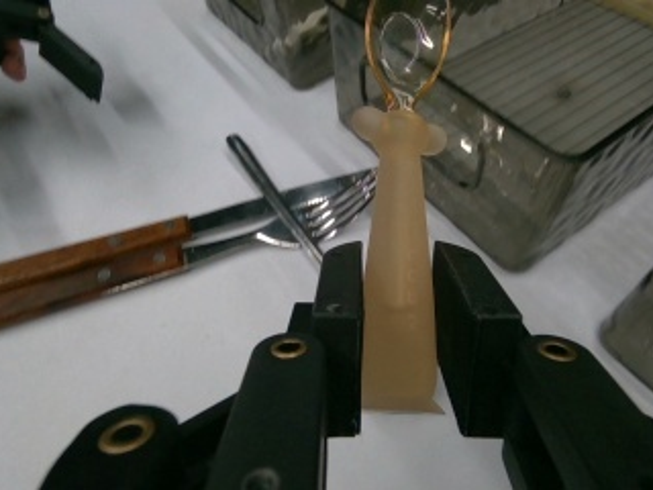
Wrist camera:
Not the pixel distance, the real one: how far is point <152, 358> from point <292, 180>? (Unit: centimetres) Roughly 11.8 cm.
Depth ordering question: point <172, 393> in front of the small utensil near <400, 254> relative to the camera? No.
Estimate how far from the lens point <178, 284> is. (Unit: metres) Estimated at 0.222 m.
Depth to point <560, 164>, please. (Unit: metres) Depth: 0.146 m.
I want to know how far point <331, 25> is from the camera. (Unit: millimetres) Depth: 223 mm.
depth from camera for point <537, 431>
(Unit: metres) Around 0.062 m.
